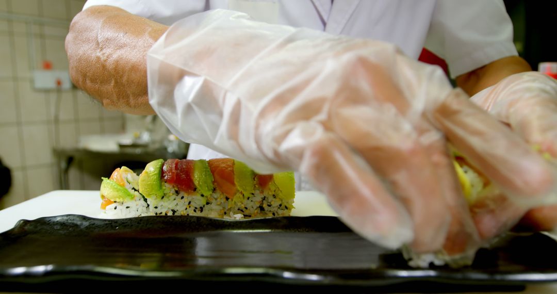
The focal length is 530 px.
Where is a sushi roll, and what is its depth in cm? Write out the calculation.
Position in the image: (197, 190)
Edge pixels: (100, 190), (294, 191)
Size in the image = √((294 - 100)² + (191 - 190)²) = 194 px
True size ≈ 18.1 cm
Depth = focal length · true size / size in the image = 530 · 18.1 / 194 = 49.4 cm
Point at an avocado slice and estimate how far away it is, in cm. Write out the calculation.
Position in the image: (151, 180)
Edge pixels: (150, 197), (154, 160)
Size in the image = √((154 - 150)² + (197 - 160)²) = 37 px
True size ≈ 3.4 cm
Depth = focal length · true size / size in the image = 530 · 3.4 / 37 = 48.7 cm
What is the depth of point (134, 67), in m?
0.390
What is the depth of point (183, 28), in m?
0.374
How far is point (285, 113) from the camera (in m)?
0.317
